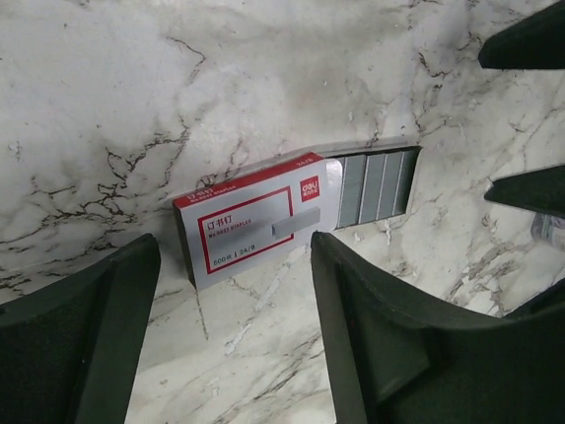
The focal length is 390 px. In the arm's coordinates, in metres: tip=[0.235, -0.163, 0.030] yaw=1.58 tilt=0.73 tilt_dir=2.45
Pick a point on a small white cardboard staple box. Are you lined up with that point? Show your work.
Small white cardboard staple box: at (240, 222)
Where the gripper would land if lowered straight down: (225, 232)
Offset right in the picture ≈ 0.007 m
Offset up in the picture ≈ 0.003 m
Picture right, in the arm's axes = (cos(yaw), sin(yaw)) = (cos(1.58), sin(1.58)) = (-0.009, 1.000)
Picture up, in the arm's axes = (-sin(yaw), cos(yaw)) = (-1.000, -0.009)
Move = offset right × picture right + offset up × picture up = 0.007 × (-0.009, 1.000) + 0.003 × (-1.000, -0.009) = (-0.003, 0.007) m
New position = tip + move = (0.235, -0.163) + (-0.003, 0.007) = (0.232, -0.156) m
Length of the move = √((-0.003)² + 0.007²) = 0.008 m
Lined up (within 0.02 m)? 0.008 < 0.02, so yes
